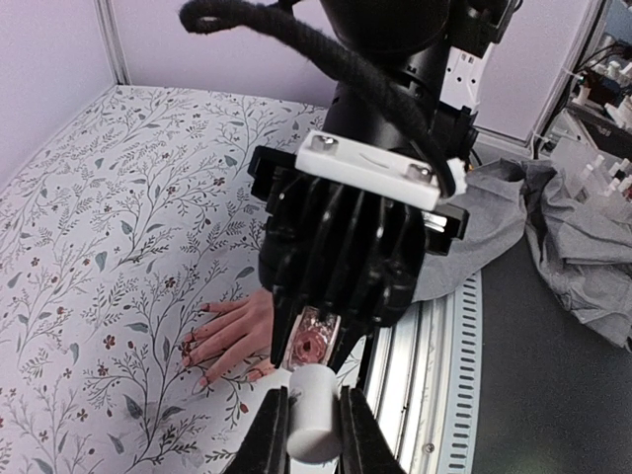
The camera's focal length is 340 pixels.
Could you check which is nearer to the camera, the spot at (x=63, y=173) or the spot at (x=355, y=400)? spot at (x=355, y=400)
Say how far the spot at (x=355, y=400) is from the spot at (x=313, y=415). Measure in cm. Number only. 1.3
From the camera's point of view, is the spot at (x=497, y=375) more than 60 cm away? No.
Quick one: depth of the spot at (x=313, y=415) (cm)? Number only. 7.9
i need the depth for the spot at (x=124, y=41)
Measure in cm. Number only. 66.5
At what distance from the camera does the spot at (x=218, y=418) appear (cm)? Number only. 29.0
